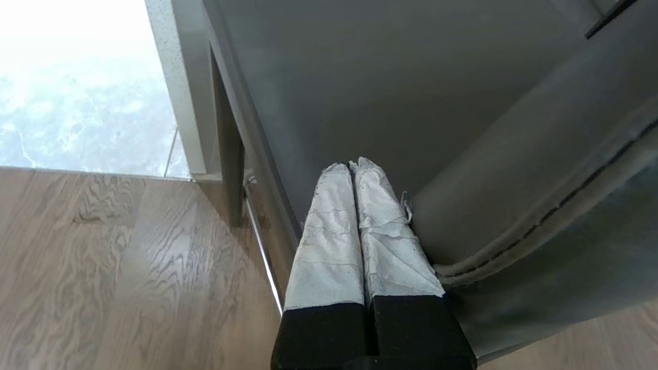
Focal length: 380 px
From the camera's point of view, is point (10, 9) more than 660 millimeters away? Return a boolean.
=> True
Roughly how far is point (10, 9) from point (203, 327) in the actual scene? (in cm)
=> 99.7 centimeters.
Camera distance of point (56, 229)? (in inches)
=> 29.3 inches.
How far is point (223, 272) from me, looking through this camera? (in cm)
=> 77.9 centimeters.
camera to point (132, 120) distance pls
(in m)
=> 0.901 meters.
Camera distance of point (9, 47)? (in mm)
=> 932 millimeters.
